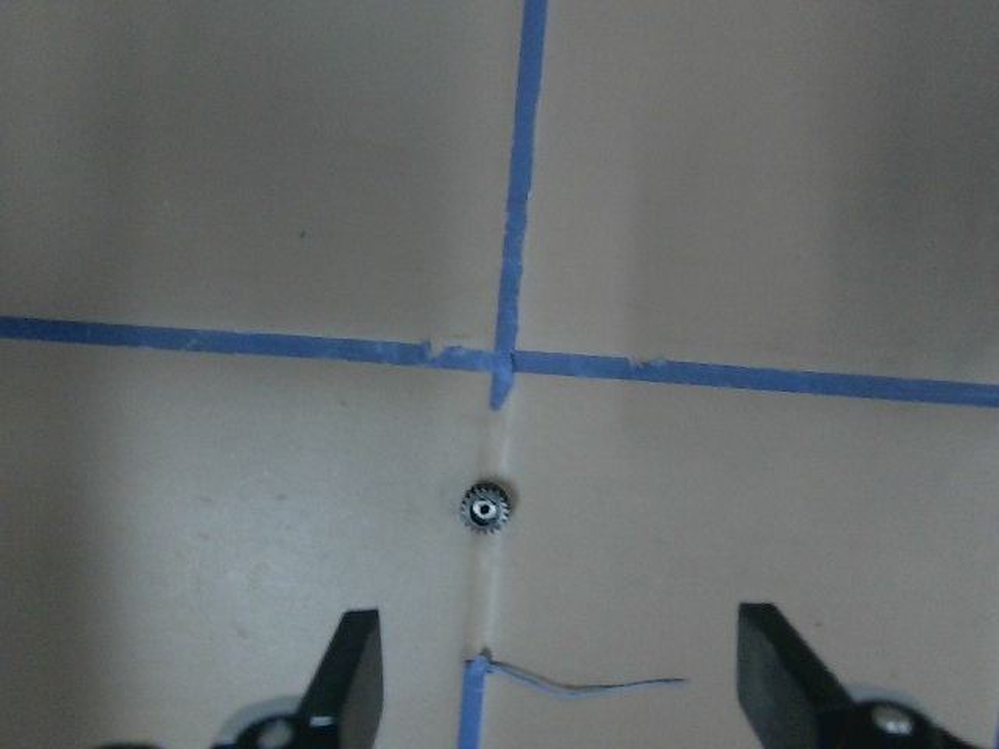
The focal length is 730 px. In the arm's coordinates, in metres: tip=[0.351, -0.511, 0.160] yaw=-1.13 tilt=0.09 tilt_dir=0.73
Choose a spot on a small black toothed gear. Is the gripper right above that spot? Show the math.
Small black toothed gear: pixel (487, 507)
Spot straight below the gripper: (540, 492)
Gap right in the image ≈ -0.024 m
Gap up in the image ≈ -0.006 m
Image right, in the arm's axes = (cos(yaw), sin(yaw)) = (cos(-1.13), sin(-1.13)) = (0.427, -0.904)
Image up, in the arm's axes = (-sin(yaw), cos(yaw)) = (0.904, 0.427)
Move = gap right × image right + gap up × image up = -0.024 × (0.427, -0.904) + (-0.006) × (0.904, 0.427) = (-0.016, 0.019) m
New position = tip + move = (0.351, -0.511) + (-0.016, 0.019) = (0.335, -0.492) m
Distance to move = √((-0.016)² + 0.019²) = 0.025 m
Lined up (within 0.02 m)? 0.025 ≥ 0.02, so no
